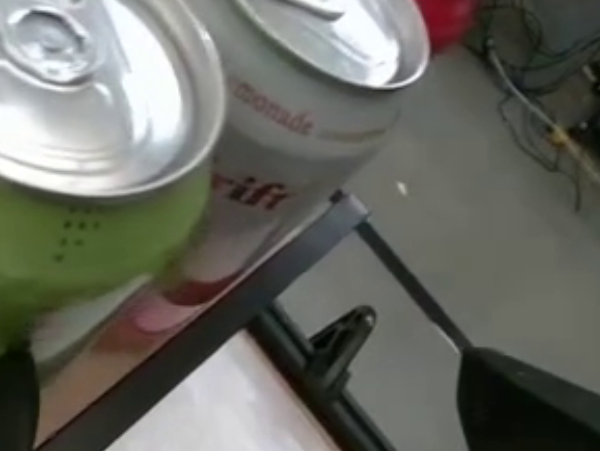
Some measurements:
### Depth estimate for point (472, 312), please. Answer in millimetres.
The depth is 1980mm.

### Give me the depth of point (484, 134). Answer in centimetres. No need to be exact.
Approximately 256cm.

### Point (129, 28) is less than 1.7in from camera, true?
No.

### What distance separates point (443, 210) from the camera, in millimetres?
2161mm from the camera.

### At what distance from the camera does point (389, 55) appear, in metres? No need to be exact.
Depth: 0.14m.

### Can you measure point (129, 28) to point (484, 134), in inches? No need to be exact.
I get 101in.

